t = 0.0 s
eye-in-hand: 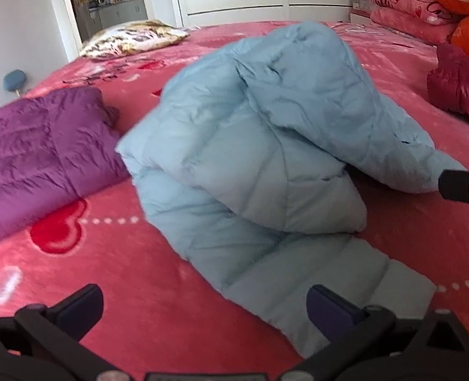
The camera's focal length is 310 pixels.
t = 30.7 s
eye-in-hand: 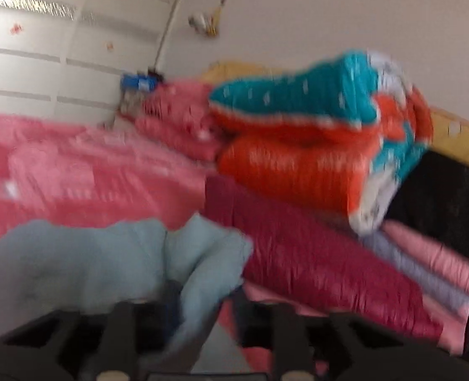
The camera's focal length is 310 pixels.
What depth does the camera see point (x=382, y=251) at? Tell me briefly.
About 706 millimeters from the camera.
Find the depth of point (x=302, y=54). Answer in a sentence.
It's roughly 1500 millimeters from the lens.
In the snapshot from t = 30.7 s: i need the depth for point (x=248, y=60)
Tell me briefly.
Estimated at 1728 millimeters.
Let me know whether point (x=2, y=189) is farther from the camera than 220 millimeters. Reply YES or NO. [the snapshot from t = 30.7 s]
YES.
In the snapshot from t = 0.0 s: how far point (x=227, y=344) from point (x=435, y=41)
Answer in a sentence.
They're about 1227 millimeters apart.
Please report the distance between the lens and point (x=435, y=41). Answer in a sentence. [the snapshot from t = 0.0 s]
The depth is 891 millimeters.
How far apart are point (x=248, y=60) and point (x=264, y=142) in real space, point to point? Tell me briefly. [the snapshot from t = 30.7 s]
Estimated: 1006 millimeters.
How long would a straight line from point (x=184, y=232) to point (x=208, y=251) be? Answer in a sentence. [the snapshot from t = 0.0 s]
I get 28 millimeters.
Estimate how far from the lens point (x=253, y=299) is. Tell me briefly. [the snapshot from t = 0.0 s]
207 millimeters from the camera.
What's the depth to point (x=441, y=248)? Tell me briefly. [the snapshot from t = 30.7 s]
Depth: 638 millimeters.
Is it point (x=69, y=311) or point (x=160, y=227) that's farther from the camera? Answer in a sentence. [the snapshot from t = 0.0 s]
The farther one is point (x=160, y=227).
